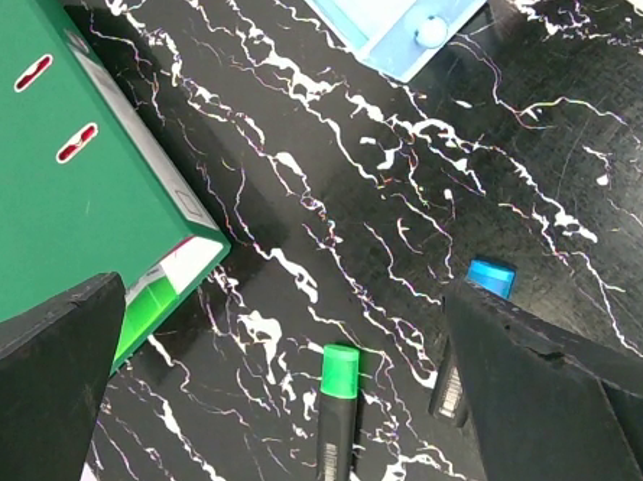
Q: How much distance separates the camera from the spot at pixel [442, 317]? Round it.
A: Approximately 15 in.
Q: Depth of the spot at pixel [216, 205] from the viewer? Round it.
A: Approximately 18 in.
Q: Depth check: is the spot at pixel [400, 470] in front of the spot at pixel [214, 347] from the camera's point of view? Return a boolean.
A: True
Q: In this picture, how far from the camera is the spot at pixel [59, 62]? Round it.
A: Approximately 17 in.
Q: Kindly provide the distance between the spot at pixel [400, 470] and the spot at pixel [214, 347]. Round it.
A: Approximately 7 in.
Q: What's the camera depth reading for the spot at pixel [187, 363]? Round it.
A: Approximately 19 in.
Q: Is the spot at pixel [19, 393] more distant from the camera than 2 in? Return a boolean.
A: True
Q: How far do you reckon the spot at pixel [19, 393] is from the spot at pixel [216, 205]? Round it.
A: Approximately 15 in.
